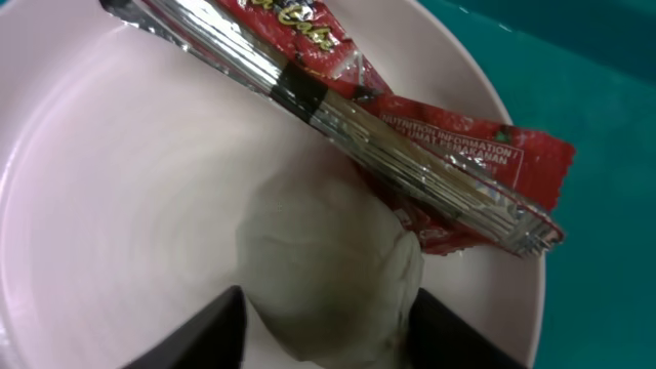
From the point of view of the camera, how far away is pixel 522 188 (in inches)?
3.14

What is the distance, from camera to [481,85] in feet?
0.282

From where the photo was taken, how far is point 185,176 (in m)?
0.111

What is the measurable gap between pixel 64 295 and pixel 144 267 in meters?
0.029

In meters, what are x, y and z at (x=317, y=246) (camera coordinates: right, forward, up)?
(-0.002, 0.088, -0.017)

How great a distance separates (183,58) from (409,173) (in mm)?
86

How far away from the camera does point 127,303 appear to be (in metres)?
0.111

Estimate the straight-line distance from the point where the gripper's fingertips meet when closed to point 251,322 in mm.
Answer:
29

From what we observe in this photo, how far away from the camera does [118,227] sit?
0.366 ft

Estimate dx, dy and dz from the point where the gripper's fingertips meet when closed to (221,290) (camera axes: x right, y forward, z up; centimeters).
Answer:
(-3.4, 1.5, -0.1)

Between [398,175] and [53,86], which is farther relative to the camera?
[53,86]

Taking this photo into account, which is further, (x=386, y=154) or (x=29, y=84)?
(x=29, y=84)

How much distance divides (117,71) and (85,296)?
0.077 m

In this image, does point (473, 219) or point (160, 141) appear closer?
point (473, 219)

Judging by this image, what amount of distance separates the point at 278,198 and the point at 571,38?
0.354ft

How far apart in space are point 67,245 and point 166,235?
34 millimetres

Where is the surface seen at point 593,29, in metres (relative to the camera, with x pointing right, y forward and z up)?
(0.085, 0.104, 0.049)

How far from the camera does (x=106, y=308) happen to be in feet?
0.364

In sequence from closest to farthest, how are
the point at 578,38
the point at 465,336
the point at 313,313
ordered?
1. the point at 465,336
2. the point at 313,313
3. the point at 578,38

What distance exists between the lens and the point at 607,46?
0.106 meters

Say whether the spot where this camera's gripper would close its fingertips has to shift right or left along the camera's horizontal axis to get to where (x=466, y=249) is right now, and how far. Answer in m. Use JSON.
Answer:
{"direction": "right", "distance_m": 0.043}

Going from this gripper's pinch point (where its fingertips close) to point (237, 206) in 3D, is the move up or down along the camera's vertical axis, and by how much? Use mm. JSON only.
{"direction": "up", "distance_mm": 27}

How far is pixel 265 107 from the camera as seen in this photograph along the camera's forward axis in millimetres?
110

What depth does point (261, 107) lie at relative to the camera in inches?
4.34

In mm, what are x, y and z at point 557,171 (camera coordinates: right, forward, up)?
(57, 80, 3)

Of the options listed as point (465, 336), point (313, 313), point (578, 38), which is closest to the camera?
point (465, 336)

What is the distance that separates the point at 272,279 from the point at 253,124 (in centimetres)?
5.0
